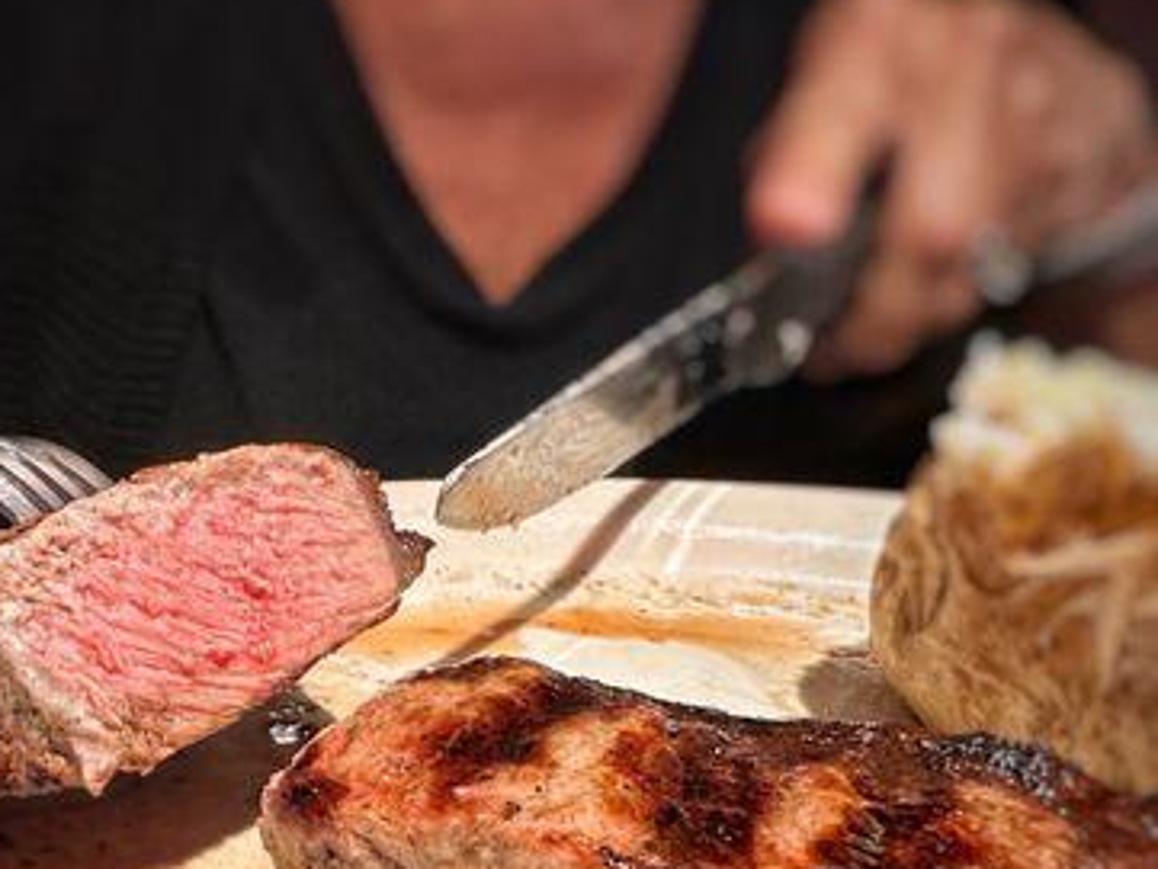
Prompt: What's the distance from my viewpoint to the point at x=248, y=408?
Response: 21.6 inches.

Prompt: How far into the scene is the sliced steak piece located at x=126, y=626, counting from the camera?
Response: 12.8 inches.

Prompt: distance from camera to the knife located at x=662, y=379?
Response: 16.0 inches.

